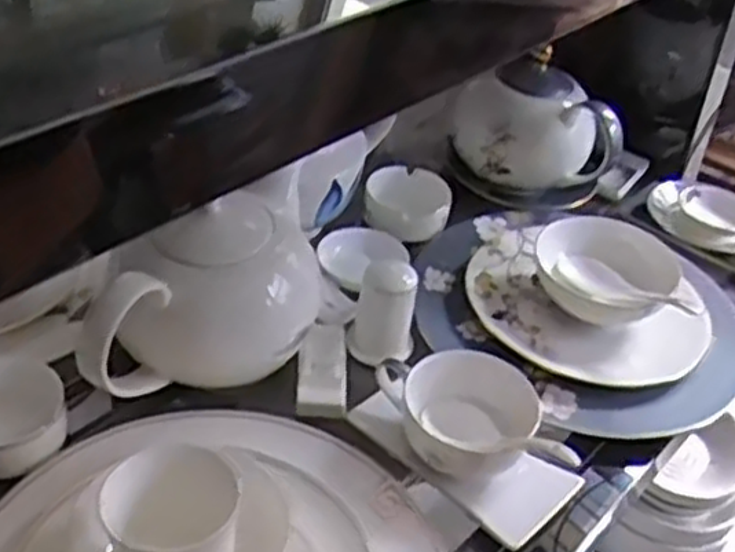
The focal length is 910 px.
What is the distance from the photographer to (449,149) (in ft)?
2.923

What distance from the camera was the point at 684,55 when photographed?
3.341 ft

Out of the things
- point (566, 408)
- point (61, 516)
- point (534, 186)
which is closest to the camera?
point (61, 516)

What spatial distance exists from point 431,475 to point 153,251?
230 millimetres

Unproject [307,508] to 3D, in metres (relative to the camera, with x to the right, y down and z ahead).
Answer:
(-0.035, 0.136, 0.534)

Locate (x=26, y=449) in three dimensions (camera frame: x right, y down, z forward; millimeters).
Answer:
(-211, 107, 560)

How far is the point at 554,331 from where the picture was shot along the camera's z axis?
2.396 feet

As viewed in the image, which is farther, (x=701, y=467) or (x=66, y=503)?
(x=701, y=467)

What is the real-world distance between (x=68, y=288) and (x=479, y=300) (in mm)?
319

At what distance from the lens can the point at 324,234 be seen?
79.5 cm

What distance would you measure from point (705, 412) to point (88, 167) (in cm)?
48.6

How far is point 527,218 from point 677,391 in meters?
0.236

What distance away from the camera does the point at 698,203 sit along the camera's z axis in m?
0.918

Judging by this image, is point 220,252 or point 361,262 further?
point 361,262

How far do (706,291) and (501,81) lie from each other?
264 millimetres

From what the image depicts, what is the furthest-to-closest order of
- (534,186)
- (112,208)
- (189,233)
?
(112,208)
(534,186)
(189,233)

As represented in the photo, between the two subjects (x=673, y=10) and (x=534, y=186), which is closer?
(x=534, y=186)

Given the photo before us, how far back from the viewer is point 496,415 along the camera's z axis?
0.614m

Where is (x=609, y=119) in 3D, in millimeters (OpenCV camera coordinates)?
(216, -140, 822)

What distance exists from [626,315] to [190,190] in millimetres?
1553

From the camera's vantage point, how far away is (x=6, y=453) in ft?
1.821

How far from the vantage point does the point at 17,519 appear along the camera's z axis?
50.6 cm

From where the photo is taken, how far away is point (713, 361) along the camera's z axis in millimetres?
689
